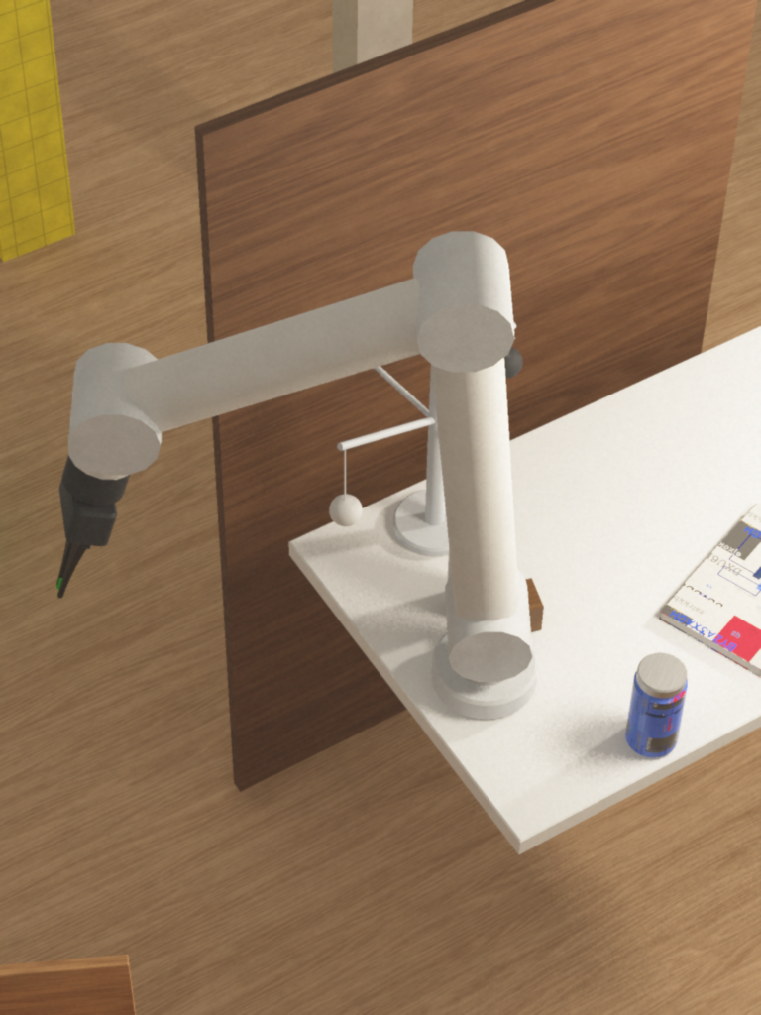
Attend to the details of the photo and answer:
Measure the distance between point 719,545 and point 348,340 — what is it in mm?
789

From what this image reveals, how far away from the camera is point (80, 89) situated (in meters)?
4.868

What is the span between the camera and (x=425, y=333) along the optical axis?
2.429m

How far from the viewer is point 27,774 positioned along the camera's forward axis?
3.775m

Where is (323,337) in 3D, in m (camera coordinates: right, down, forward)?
(-0.059, -0.176, 2.493)

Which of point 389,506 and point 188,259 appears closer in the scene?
point 389,506

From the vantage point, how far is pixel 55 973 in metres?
2.603

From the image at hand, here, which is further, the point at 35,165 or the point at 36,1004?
the point at 35,165

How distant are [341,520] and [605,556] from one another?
0.380m

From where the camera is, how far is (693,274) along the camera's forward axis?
3481 millimetres

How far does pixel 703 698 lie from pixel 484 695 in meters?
0.273

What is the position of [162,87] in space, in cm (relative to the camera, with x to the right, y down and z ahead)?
(-44.2, -84.9, 487.5)

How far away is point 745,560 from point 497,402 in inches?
25.20

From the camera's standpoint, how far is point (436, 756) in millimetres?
3806

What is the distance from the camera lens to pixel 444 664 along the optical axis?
2.926 metres

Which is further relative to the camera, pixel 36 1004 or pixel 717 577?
pixel 717 577

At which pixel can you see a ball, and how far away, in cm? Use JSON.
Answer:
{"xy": [345, 510], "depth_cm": 291.1}

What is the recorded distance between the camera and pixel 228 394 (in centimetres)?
254.9
